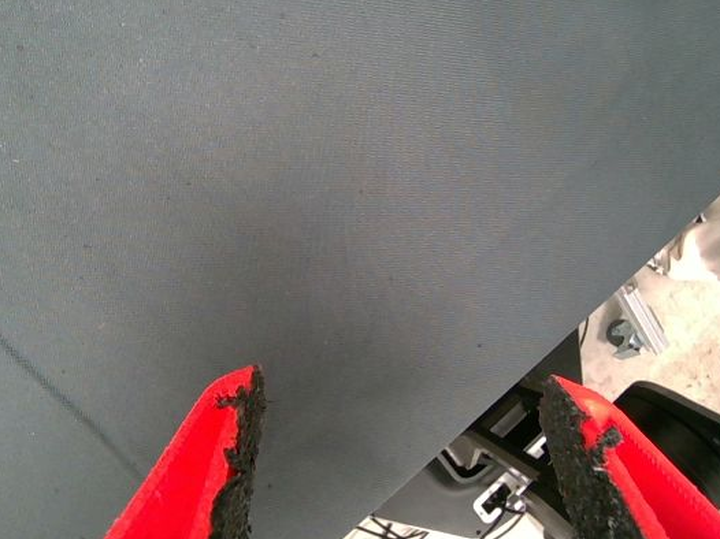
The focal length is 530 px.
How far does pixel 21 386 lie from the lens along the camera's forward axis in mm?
182

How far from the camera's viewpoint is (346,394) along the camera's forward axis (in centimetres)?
22.2

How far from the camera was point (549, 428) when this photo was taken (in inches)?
3.76

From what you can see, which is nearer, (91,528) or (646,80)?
(91,528)

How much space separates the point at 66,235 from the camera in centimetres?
18.0

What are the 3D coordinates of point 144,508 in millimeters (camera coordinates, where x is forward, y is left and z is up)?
(65, 27, -29)

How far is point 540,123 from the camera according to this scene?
9.20 inches

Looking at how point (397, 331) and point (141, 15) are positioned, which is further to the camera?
point (397, 331)

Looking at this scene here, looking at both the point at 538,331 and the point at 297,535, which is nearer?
the point at 297,535

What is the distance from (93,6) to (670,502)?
0.20 m

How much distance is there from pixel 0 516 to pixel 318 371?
0.12 metres

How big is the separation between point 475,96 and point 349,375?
5.04 inches

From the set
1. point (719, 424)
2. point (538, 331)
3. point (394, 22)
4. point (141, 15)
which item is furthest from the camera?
point (719, 424)

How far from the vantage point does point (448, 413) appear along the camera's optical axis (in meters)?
0.24

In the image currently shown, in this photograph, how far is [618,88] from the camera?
0.24m

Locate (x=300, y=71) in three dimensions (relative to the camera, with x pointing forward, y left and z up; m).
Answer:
(0.198, 0.022, 0.074)

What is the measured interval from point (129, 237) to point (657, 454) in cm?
17.1

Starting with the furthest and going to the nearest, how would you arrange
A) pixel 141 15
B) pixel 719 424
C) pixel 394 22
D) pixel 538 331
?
1. pixel 719 424
2. pixel 538 331
3. pixel 394 22
4. pixel 141 15

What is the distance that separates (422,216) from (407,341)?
0.174ft

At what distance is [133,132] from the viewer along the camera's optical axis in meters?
0.18

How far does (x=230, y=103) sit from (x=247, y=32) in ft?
0.09

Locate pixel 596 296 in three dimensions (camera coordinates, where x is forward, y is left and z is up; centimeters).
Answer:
(25.5, -11.3, -1.3)

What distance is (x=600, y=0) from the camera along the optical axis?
23.5cm
